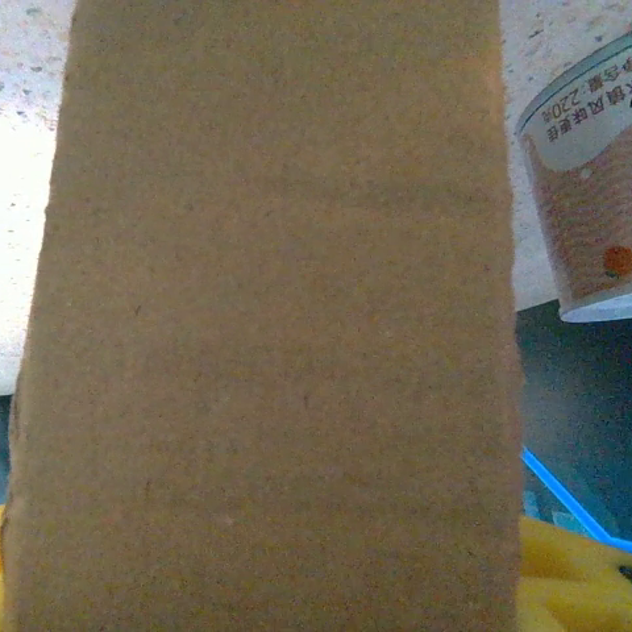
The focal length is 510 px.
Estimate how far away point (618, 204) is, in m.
0.126
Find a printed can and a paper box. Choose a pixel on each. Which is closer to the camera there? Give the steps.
Printed can: pixel (597, 198), depth ≈ 13.1 cm
Paper box: pixel (267, 329), depth ≈ 5.2 cm
Comparison: 5.2 < 13.1
Answer: paper box
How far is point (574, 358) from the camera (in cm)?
52.8
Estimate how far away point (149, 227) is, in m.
0.053
